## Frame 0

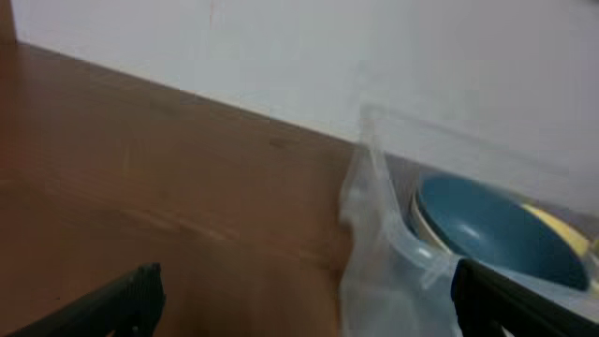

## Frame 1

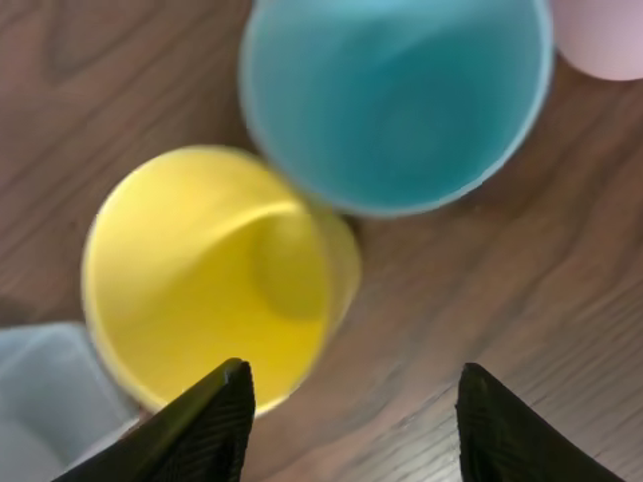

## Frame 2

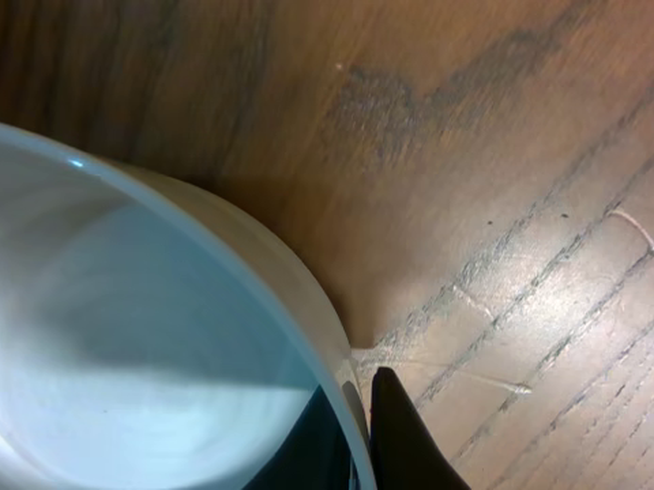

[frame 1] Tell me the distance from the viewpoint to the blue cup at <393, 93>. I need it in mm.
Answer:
approx. 183 mm
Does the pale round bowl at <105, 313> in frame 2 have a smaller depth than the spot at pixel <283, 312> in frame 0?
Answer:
yes
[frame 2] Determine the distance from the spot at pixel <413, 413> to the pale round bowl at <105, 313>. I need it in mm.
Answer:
approx. 73 mm
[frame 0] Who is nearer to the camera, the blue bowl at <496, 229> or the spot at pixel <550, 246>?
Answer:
the spot at pixel <550, 246>
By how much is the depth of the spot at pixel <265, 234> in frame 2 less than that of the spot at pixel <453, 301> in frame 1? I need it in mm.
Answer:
84 mm
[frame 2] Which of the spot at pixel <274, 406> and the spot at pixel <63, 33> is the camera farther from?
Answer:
the spot at pixel <274, 406>
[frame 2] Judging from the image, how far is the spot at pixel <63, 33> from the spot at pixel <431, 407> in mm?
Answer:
approx. 115 mm
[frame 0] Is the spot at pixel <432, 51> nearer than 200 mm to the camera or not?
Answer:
no
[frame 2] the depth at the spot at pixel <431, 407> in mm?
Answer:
approx. 113 mm
